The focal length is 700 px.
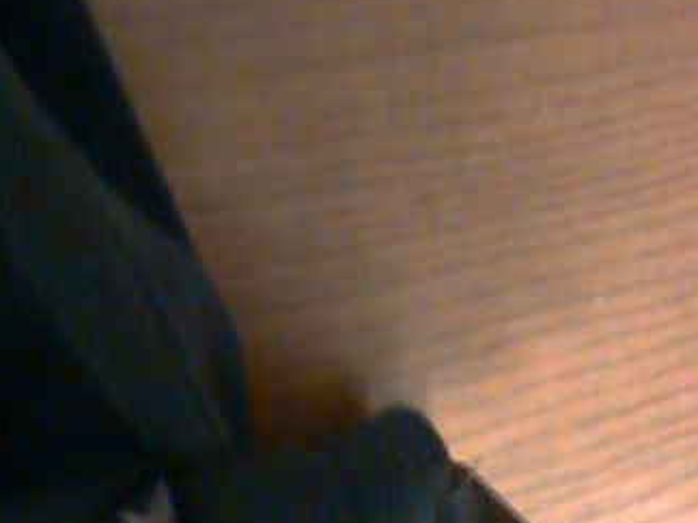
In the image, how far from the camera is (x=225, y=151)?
10.7 centimetres

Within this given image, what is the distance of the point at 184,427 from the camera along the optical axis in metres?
0.10

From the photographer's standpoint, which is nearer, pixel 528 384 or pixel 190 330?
pixel 190 330

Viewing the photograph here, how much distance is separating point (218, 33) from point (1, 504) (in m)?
0.07

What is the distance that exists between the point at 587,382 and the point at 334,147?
7.1 centimetres

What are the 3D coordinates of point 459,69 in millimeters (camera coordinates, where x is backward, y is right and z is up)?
(-118, 18, 32)

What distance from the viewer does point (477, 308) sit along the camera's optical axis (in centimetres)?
12.9

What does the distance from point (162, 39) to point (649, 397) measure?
4.64 inches

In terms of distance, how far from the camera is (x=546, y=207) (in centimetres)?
13.0

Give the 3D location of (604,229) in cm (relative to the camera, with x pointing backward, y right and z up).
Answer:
(-13.6, 4.8, 0.6)

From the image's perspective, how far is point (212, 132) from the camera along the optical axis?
10.5cm

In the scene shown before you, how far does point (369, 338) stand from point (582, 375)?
0.155 feet

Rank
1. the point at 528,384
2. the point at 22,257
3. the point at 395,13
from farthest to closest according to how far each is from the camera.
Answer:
the point at 528,384 → the point at 395,13 → the point at 22,257

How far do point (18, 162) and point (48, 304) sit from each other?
0.065 ft

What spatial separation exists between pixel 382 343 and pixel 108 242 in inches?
2.05

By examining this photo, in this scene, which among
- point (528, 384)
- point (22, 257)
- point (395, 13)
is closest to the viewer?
point (22, 257)

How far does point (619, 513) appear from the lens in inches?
5.99

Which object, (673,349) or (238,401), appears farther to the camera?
(673,349)

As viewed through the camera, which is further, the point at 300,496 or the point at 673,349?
the point at 673,349

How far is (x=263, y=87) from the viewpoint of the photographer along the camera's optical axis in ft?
0.35

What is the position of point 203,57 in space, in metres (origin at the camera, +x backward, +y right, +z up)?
(-0.103, -0.022, 0.030)

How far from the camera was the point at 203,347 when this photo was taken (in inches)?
4.06

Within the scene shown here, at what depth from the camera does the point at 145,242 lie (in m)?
0.10
